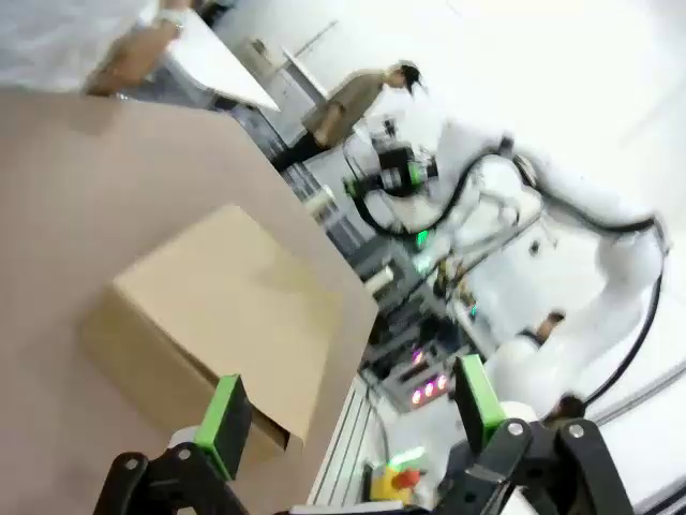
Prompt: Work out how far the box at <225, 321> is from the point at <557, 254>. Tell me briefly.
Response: The box at <225, 321> and the point at <557, 254> are 296.8 centimeters apart.

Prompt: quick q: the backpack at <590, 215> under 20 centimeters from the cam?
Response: I can't find the backpack in this picture.

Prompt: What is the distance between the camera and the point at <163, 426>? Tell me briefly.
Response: The camera is separated from the point at <163, 426> by 28.5 centimeters.

